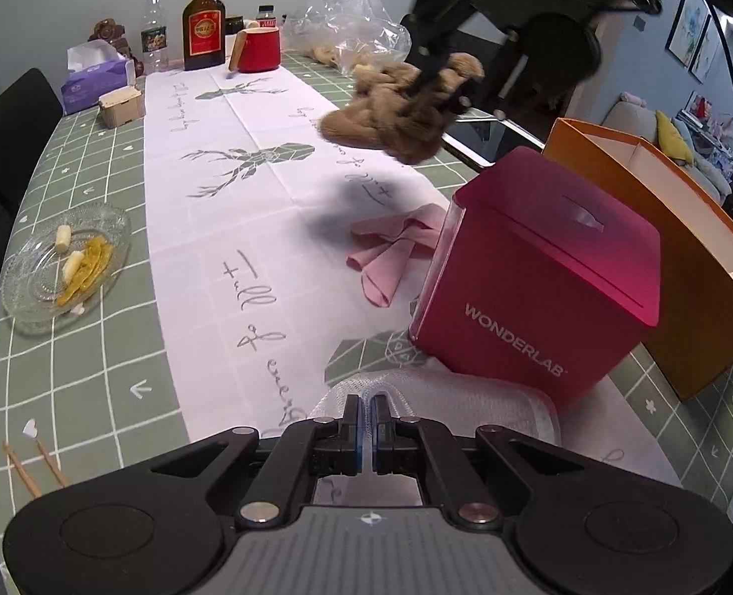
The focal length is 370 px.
**Question:** How far is point (474, 197) beyond point (522, 556) as seen from the camera?
**Answer:** 5.0 inches

**Question:** Compute the norm of the vector from point (72, 390) to point (125, 245).
**Answer:** 5.4 inches

**Question:** depth of point (72, 390)
**Answer:** 7.4 inches

**Question:** In this picture, how far from the camera is point (559, 271)?
**Answer:** 5.8 inches

**Question:** So how far away from us is point (125, 245) in this picture?
**Answer:** 10.7 inches

**Question:** how far is it point (522, 556) to point (474, 197)
**Answer:** 6.2 inches

